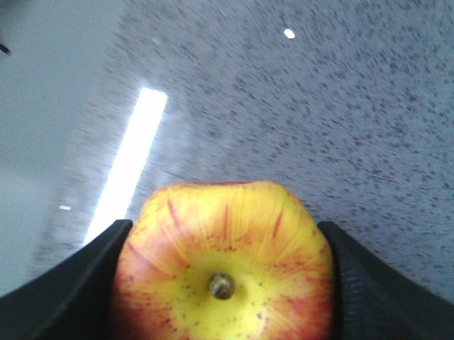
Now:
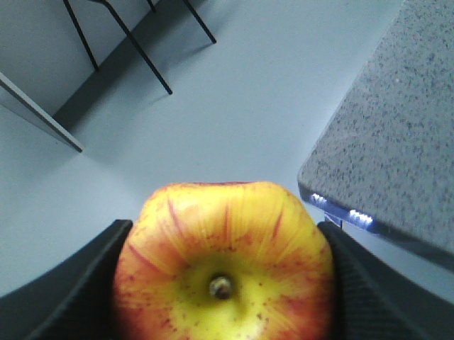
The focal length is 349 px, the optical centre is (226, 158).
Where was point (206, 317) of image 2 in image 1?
moved
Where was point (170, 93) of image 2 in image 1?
[11, 56]
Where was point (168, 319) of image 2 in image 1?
moved
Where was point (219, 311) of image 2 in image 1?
moved
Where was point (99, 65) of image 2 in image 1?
out of view
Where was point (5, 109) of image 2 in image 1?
out of view
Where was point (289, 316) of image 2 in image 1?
moved
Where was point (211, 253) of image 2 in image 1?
moved
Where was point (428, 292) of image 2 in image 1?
on the gripper
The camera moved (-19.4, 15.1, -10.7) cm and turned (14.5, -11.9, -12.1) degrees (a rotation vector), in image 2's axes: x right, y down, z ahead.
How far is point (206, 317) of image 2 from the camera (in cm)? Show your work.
In image 1: it moved, so can't triangulate
Depth by eye ≈ 9.4 cm
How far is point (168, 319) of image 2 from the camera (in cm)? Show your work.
In image 1: it moved, so can't triangulate
Depth by eye ≈ 9.1 cm
